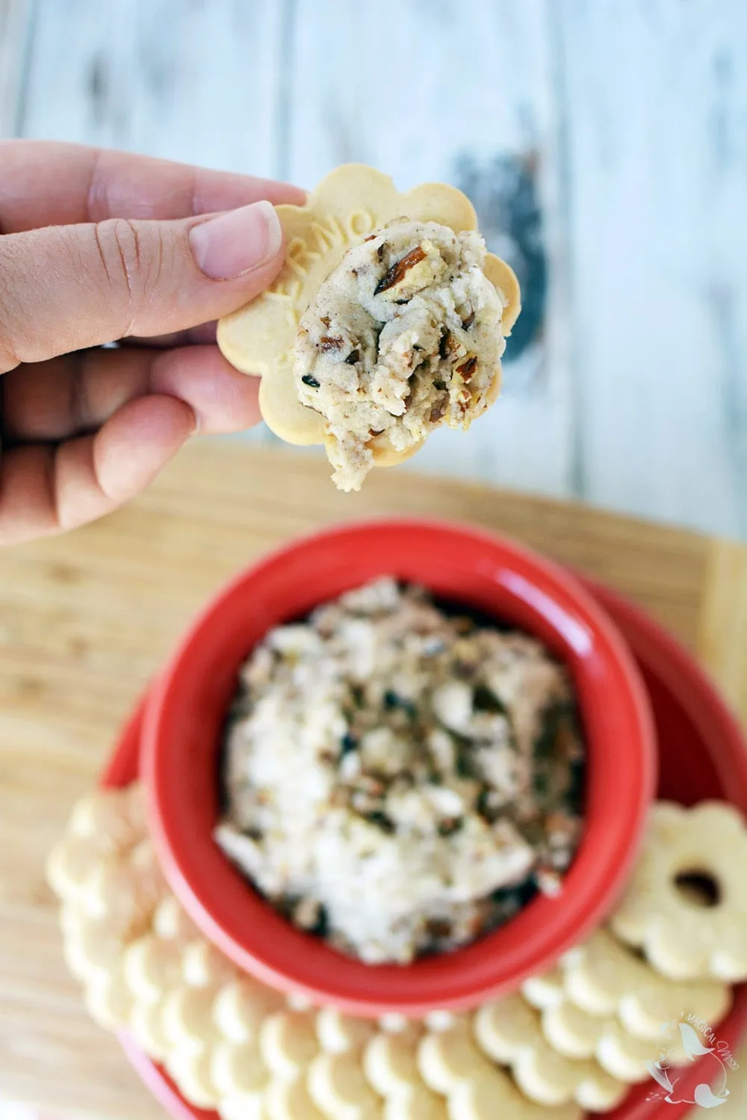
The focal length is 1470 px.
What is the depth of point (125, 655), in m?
0.428
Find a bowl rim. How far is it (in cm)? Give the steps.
Position in the image: (527, 952)
Edge pixels: (172, 885), (652, 719)
Size in the image = √((652 − 172)² + (885 − 719)²) = 508 px
Physical size ≈ 12.3 cm
Depth = focal length × physical size ÷ size in the image = 1470 × 12.3 ÷ 508 = 35.6 cm
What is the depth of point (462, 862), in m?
0.361
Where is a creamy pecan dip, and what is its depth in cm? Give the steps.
Position in the image: (401, 774)
Edge pixels: (243, 684), (565, 864)
Size in the image = √((565 − 243)² + (864 − 684)²) = 369 px
Physical size ≈ 9.4 cm
Depth = focal length × physical size ÷ size in the image = 1470 × 9.4 ÷ 369 = 37.4 cm
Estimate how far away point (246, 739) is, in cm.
38.8
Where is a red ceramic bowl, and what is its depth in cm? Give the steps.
Position in the image: (450, 579)
Edge pixels: (155, 821), (643, 695)
Size in the image = √((643 − 155)² + (821 − 695)²) = 504 px
Physical size ≈ 12.7 cm
Depth = focal length × physical size ÷ size in the image = 1470 × 12.7 ÷ 504 = 37.0 cm
